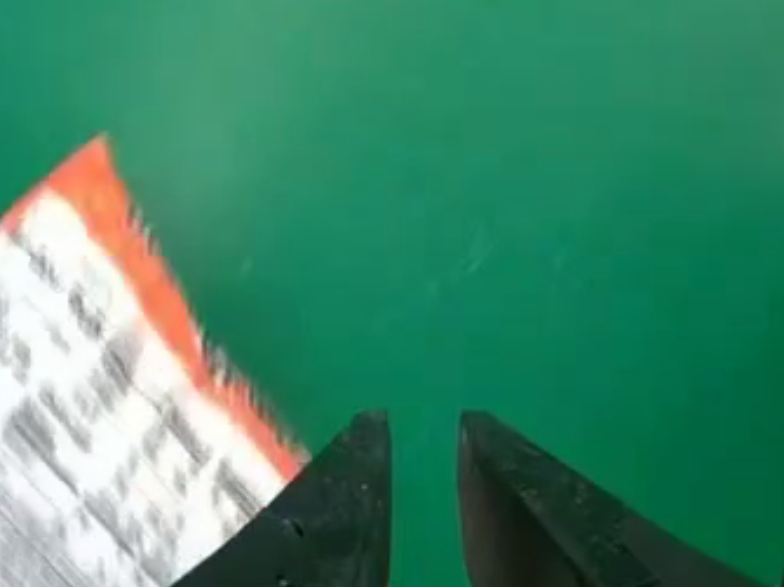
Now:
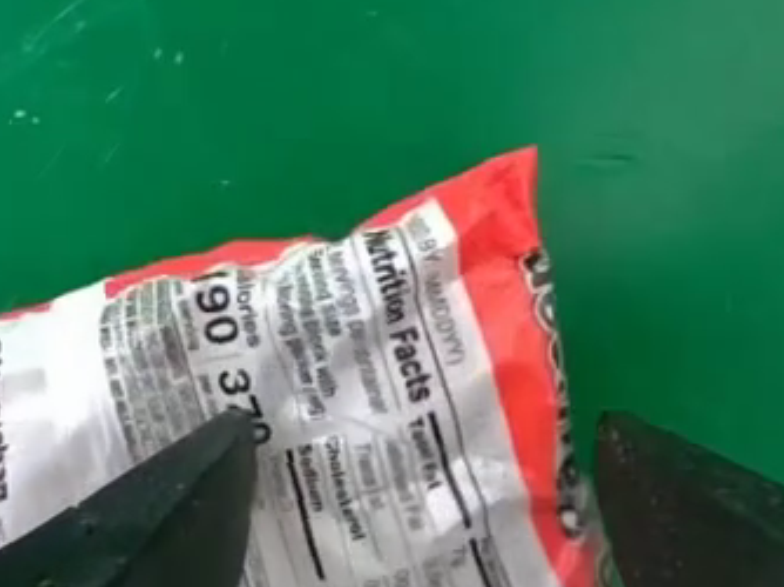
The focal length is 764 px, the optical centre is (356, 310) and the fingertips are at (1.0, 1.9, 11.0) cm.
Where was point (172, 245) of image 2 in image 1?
out of view
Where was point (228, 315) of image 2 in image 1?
out of view
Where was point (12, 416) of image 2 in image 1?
out of view
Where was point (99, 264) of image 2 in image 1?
out of view
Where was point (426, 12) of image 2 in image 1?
out of view
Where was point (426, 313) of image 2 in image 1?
[77, 275]
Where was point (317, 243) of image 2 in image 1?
out of view
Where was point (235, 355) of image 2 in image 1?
out of view
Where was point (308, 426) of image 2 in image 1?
[20, 393]
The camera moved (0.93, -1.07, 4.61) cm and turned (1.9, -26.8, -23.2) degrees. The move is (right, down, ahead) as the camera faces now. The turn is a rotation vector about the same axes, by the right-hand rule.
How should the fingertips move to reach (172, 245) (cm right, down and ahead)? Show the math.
Same point in image 1: out of view, so can't triangulate
Depth ≈ 12.5 cm
Right of the camera = (x − centre x) × depth ÷ focal length = (172 − 356) × 12.5 ÷ 764 = -3.0 cm
Down from the camera = (y − centre y) × depth ÷ focal length = (245 − 310) × 12.5 ÷ 764 = -1.1 cm
From the fingertips = (right, down, depth) − fingertips = (-3.0, -1.1, 12.5) − (1.0, 1.9, 11.0) = (-4.0, -3.0, 1.5) cm
Would closing now pinch that exact spot? no
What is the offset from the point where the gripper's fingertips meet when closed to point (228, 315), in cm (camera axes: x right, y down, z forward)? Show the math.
Same point in image 1: out of view, so can't triangulate
Depth ≈ 10.0 cm
Right of the camera = (x − centre x) × depth ÷ focal length = (228 − 356) × 10.0 ÷ 764 = -1.7 cm
Down from the camera = (y − centre y) × depth ÷ focal length = (315 − 310) × 10.0 ÷ 764 = 0.1 cm
From the fingertips = (right, down, depth) − fingertips = (-1.7, 0.1, 10.0) − (1.0, 1.9, 11.0) = (-2.7, -1.8, -1.0) cm
Would closing now pinch that exact spot? no
